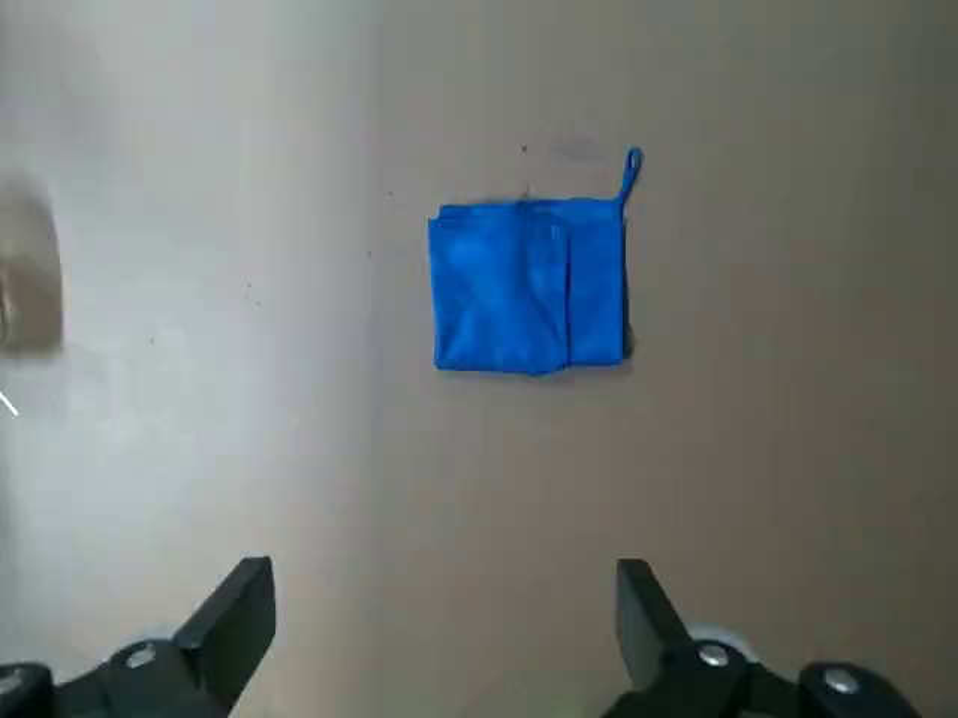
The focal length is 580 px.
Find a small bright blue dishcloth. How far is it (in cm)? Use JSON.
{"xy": [530, 299], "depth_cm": 50.9}
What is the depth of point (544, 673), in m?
0.588
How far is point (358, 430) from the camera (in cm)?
55.0
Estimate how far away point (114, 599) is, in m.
0.595
